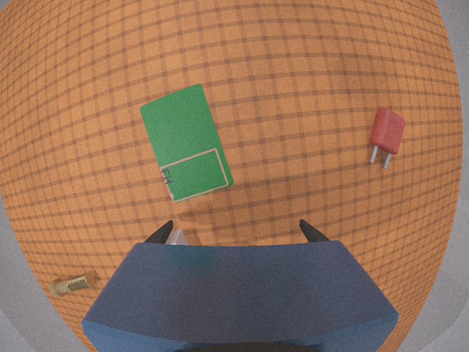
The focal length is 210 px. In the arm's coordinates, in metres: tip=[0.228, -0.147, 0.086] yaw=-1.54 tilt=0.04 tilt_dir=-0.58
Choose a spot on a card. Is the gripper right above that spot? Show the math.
Card: pixel (186, 144)
Going straight down, the gripper lands at: (236, 218)
Gap right in the image ≈ -0.039 m
Gap up in the image ≈ 0.063 m
Image right, in the arm's axes = (cos(yaw), sin(yaw)) = (cos(-1.54), sin(-1.54)) = (0.031, -1.000)
Image up, in the arm's axes = (-sin(yaw), cos(yaw)) = (1.000, 0.031)
Move = gap right * image right + gap up * image up = -0.039 * (0.031, -1.000) + 0.063 * (1.000, 0.031) = (0.062, 0.041) m
New position = tip + move = (0.228, -0.147) + (0.062, 0.041) = (0.290, -0.106) m
Length of the move = sqrt(0.062^2 + 0.041^2) = 0.074 m
Lined up (within 0.02 m)? 0.074 >= 0.02, so no
